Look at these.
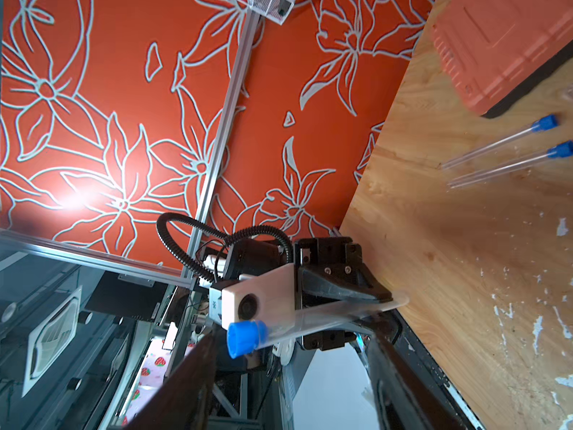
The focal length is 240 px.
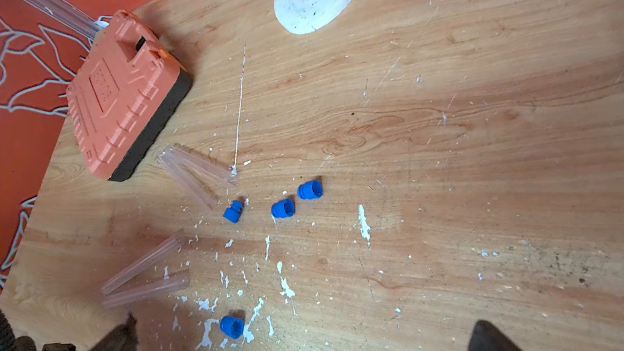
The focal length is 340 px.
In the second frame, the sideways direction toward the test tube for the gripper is left.
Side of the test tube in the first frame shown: right.
